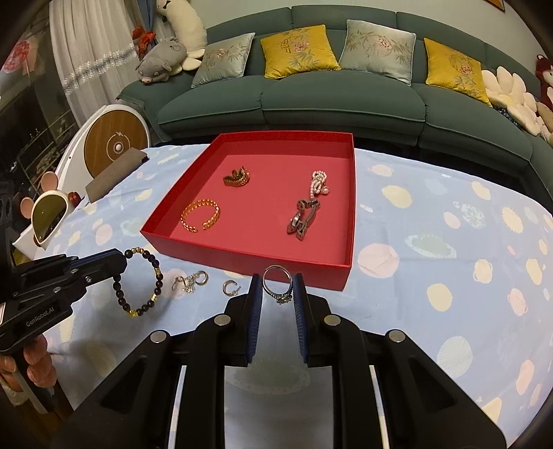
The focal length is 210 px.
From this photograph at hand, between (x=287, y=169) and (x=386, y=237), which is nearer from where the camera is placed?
(x=386, y=237)

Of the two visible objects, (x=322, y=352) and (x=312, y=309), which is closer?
(x=322, y=352)

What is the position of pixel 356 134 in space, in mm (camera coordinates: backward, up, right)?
(-803, 384, 338)

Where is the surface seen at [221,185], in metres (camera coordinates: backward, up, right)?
(-0.338, 0.064, -0.090)

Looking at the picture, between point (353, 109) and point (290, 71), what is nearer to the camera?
point (353, 109)

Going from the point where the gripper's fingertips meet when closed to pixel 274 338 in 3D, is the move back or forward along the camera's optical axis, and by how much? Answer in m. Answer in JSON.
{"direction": "forward", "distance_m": 0.046}

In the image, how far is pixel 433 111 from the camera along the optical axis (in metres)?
0.58

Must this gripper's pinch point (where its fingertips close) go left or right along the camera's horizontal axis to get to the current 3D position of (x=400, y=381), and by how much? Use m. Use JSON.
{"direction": "right", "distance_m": 0.037}

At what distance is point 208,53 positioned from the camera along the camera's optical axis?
1.07 m

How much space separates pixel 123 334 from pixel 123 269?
121 mm

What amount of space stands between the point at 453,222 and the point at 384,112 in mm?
642

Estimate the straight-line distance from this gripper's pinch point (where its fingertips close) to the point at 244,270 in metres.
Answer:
0.09

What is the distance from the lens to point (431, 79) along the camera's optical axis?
2.283ft

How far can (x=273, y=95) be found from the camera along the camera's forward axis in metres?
0.81

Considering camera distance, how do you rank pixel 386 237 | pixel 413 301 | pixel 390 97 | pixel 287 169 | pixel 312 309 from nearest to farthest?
pixel 312 309 → pixel 413 301 → pixel 386 237 → pixel 287 169 → pixel 390 97

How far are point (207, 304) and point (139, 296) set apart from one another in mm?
103

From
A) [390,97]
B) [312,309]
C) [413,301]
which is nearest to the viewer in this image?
[312,309]

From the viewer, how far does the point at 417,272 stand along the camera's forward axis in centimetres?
19.1

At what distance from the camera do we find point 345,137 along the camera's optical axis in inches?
12.17

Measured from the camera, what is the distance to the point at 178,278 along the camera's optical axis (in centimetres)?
23.2

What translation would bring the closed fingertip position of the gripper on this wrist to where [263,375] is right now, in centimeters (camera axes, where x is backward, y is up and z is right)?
(-2.3, -9.6, -1.3)

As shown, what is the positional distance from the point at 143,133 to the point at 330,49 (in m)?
1.22

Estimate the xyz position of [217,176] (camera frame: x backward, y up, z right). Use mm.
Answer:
(-357, 84, -103)

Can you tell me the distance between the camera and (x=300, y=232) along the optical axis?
0.801ft

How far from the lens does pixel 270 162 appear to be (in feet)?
1.18

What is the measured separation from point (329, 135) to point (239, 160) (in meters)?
0.17

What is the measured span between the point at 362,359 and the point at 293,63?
1.25 m
